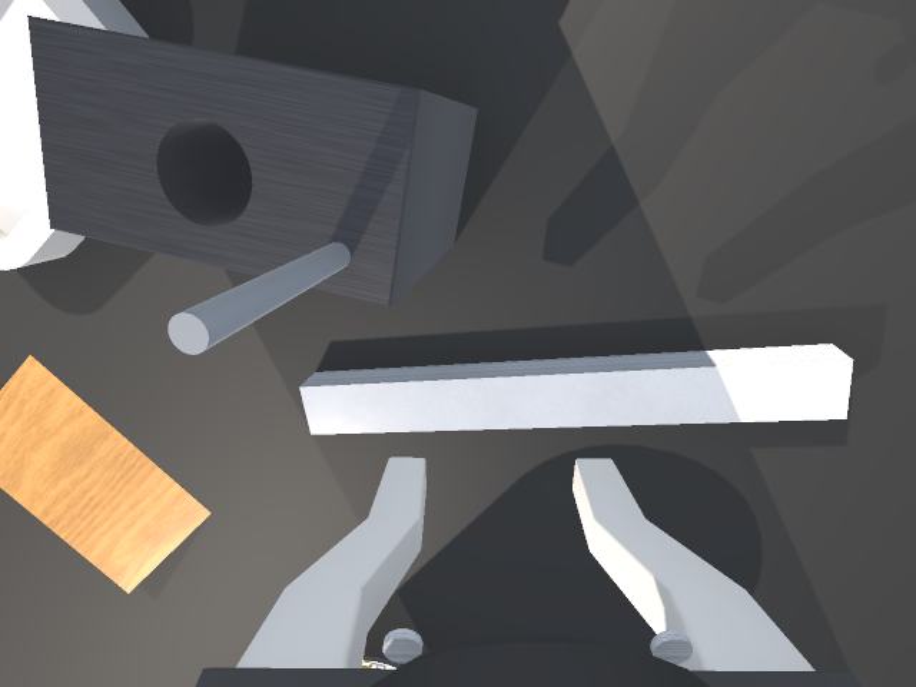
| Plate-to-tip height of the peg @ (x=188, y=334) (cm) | 4.3 |
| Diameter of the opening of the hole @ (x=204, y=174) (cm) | 1.9 |
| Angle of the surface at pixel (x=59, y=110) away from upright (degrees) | 90 |
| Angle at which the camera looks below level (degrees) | 67 |
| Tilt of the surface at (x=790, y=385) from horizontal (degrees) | 0 |
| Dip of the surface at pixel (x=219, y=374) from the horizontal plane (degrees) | 0 |
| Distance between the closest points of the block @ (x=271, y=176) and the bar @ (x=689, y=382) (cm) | 3.7 |
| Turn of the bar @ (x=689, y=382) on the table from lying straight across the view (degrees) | 8 |
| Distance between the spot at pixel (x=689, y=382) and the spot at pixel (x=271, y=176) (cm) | 11.7 |
